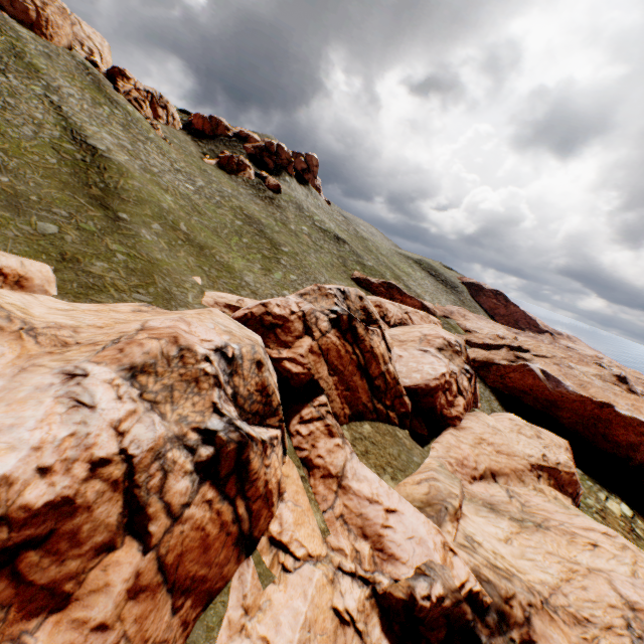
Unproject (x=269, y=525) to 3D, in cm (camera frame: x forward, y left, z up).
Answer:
(1511, 248, -956)

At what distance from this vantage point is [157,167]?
40156mm

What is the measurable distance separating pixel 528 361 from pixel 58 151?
60.9 meters

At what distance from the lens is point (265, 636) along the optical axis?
11570 millimetres

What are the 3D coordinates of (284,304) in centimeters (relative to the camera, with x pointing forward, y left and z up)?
(2464, 289, 135)

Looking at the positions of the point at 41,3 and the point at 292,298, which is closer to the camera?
the point at 292,298

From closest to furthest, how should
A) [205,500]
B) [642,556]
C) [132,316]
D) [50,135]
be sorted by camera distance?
[205,500]
[132,316]
[642,556]
[50,135]

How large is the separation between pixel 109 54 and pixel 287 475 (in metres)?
103

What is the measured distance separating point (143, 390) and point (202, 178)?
152 ft

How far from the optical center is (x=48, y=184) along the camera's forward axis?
83.0 ft

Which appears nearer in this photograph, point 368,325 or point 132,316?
point 132,316

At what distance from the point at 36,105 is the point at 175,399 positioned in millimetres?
38547

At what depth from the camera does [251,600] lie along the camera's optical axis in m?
12.6

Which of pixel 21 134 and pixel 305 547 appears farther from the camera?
pixel 21 134

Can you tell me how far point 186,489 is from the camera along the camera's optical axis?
34.8 feet

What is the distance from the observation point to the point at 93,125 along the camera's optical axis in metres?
35.8

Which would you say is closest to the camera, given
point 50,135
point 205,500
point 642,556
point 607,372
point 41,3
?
point 205,500

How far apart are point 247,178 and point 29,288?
159 feet

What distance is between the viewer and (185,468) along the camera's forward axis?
10.7 m

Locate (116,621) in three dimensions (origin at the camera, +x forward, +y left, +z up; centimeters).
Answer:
(844, 539, -784)

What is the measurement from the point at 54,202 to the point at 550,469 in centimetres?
4692

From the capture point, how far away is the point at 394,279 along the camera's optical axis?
211 ft

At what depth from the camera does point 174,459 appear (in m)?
10.5
